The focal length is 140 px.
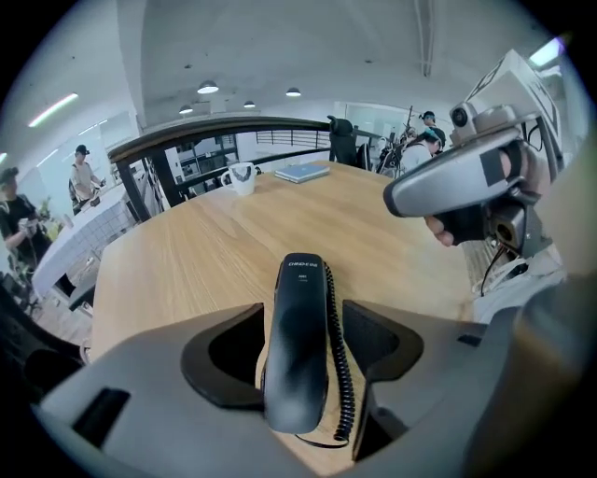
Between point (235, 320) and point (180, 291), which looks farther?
point (180, 291)

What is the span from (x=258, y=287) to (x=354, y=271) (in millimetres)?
154

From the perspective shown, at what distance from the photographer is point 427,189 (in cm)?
6.4

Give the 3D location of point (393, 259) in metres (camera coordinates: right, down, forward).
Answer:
(0.181, 0.044, 0.242)

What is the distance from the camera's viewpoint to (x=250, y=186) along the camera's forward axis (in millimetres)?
423

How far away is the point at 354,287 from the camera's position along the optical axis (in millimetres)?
199

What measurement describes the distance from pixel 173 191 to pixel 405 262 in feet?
2.648

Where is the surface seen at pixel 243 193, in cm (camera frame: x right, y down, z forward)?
(-17.9, -13.8, 42.7)

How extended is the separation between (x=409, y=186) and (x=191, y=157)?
6706 mm

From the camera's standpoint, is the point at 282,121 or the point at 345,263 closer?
the point at 345,263

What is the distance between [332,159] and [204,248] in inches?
44.13

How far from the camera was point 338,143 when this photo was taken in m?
0.961

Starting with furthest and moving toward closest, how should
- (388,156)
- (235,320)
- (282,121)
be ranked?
(388,156) > (282,121) > (235,320)

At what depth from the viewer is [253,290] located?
192 mm

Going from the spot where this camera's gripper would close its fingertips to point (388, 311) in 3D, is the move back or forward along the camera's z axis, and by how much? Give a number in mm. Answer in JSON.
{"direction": "back", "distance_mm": 38}

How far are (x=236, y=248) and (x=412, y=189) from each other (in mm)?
269

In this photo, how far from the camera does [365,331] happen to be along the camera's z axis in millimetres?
72

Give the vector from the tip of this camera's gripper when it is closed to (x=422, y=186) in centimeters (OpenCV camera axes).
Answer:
(6.4, -8.3, -4.5)

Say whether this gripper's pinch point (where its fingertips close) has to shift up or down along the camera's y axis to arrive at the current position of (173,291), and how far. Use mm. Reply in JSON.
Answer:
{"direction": "down", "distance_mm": 36}

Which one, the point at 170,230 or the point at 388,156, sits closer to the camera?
the point at 170,230

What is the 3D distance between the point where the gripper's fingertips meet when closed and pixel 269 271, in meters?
0.123

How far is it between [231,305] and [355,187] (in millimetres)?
551

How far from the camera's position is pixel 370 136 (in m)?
1.903

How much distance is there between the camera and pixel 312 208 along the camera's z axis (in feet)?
1.223

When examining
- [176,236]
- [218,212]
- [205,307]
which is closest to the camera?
[205,307]

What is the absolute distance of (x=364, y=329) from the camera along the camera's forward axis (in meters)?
0.073

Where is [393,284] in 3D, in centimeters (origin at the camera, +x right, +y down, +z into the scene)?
(15.4, 7.9, 20.0)
